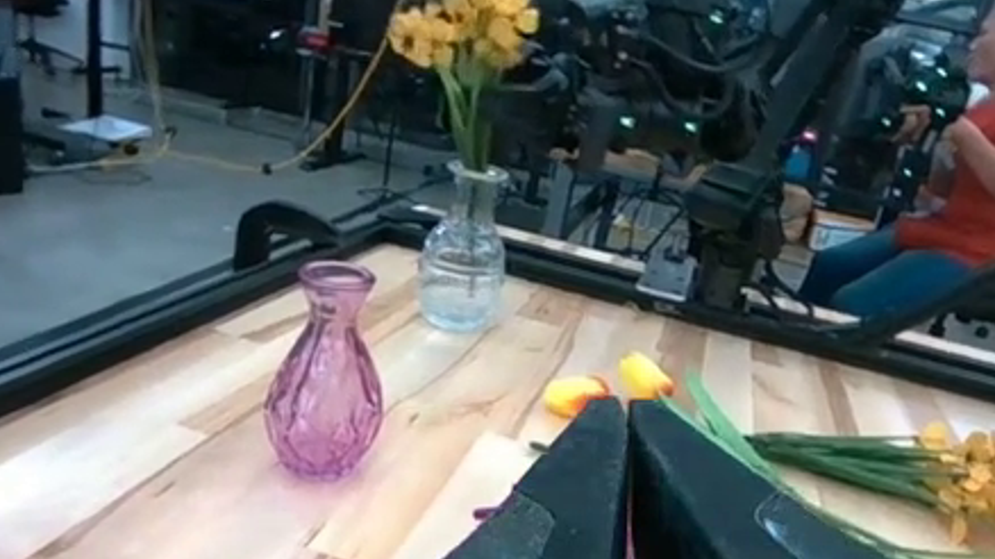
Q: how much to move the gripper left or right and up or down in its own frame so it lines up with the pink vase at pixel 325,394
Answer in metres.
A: Left: 0.128 metres, down: 0.113 metres
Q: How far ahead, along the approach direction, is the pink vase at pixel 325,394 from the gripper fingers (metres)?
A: 0.237 metres
